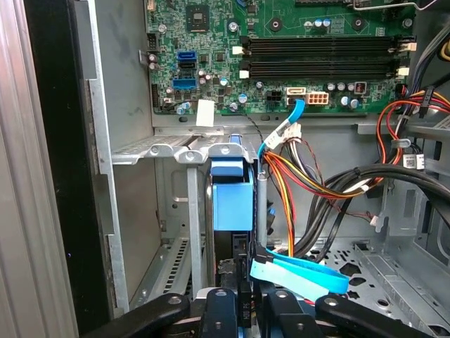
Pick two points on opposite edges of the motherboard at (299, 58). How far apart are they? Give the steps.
Real size: about 23.5 cm
Opposite edges: (148, 58), (408, 58)
Apparent size = 408 - 148 = 260 px
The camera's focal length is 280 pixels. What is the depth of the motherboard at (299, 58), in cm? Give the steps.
Depth = focal length * real size / apparent size = 280 * 23.5 / 260 = 25.3 cm
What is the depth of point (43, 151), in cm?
30.8
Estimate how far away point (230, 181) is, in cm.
14.7
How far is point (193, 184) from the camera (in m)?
0.150
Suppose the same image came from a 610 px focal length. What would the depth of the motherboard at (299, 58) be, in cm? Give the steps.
Depth = focal length * real size / apparent size = 610 * 23.5 / 260 = 55.1 cm
